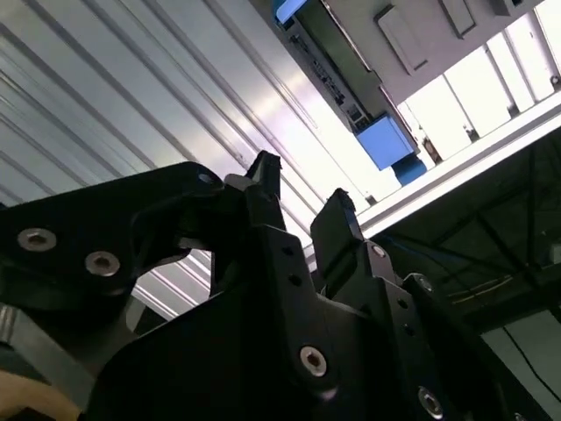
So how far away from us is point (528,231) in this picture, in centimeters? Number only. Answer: 130.4
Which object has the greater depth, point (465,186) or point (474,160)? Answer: point (465,186)
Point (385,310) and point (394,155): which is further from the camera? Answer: point (394,155)
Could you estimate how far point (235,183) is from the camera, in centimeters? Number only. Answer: 11.8
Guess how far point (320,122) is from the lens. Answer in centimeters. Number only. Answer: 34.4
